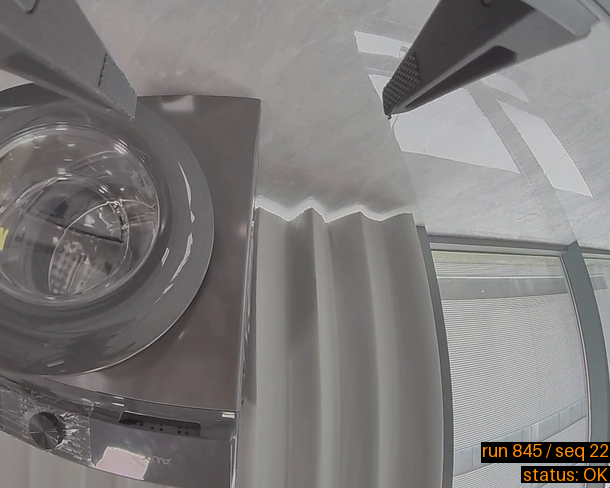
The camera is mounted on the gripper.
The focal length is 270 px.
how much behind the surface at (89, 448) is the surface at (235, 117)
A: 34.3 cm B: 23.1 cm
A
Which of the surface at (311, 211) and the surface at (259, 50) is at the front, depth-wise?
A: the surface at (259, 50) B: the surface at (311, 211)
A
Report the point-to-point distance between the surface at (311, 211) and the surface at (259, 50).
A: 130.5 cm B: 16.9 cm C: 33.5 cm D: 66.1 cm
D
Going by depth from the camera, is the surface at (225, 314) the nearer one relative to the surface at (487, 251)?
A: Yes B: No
A
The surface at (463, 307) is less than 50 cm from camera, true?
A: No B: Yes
A
